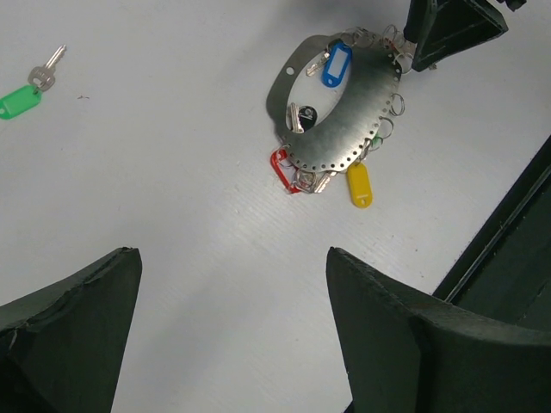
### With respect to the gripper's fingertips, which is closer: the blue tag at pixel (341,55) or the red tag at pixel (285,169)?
the red tag

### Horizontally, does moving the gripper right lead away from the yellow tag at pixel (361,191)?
no

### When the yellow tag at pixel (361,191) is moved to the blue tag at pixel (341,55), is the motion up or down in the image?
up

